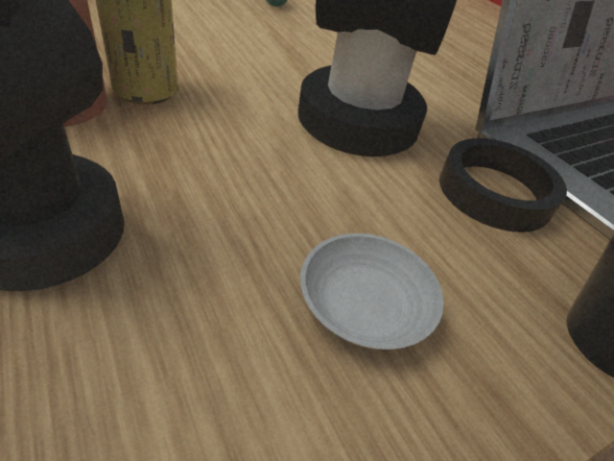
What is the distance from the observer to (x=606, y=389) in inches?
9.81

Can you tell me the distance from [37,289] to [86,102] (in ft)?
0.351

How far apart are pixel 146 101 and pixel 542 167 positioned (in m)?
0.355

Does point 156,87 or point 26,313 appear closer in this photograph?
point 26,313

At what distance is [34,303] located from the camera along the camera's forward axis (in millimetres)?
239

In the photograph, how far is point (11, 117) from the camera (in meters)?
0.184

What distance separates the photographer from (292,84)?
473 mm

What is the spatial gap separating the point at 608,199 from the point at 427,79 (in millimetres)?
252

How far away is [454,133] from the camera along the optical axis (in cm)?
44.3

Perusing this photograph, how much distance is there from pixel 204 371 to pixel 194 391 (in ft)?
0.038

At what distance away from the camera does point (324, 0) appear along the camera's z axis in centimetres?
32.4

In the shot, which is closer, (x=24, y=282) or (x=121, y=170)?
(x=24, y=282)

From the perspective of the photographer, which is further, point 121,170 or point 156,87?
point 156,87

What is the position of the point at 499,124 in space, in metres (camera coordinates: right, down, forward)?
(0.195, -0.108, 0.439)

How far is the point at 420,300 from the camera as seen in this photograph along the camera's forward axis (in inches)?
10.47

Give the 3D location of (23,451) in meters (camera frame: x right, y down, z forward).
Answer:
(-0.123, 0.096, 0.187)

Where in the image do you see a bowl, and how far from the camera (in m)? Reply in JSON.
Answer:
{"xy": [371, 291], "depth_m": 0.273}

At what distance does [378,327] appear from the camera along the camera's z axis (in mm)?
254
